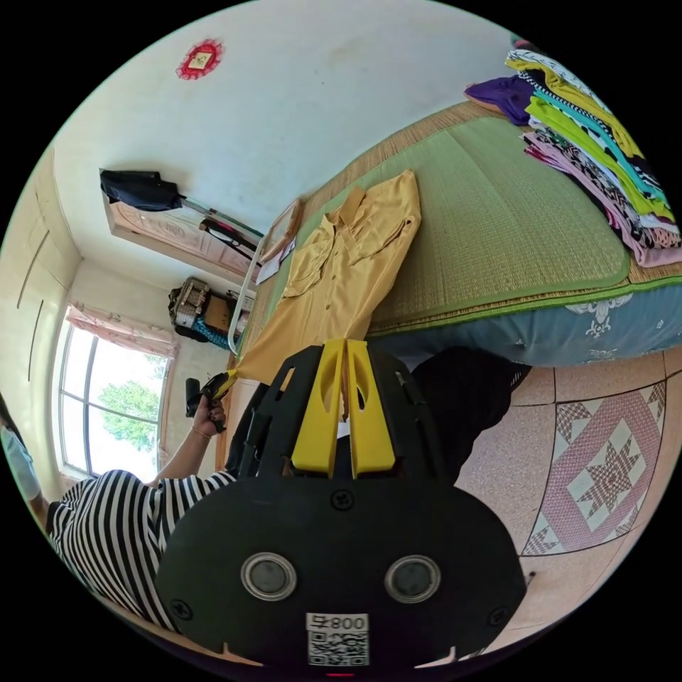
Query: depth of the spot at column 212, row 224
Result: 108.6 cm.
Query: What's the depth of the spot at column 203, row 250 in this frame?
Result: 153.4 cm.
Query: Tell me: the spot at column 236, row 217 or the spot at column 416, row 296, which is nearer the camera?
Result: The spot at column 416, row 296.
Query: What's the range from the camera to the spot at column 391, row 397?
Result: 8.0 cm.
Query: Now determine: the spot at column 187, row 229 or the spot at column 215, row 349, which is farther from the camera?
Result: The spot at column 215, row 349.
